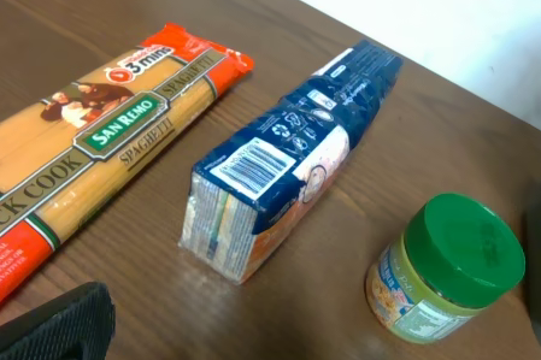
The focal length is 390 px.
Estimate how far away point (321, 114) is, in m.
0.287
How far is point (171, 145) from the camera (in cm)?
31.6
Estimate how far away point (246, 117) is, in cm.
37.1
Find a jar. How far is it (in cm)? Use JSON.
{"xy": [448, 271], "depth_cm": 21.2}
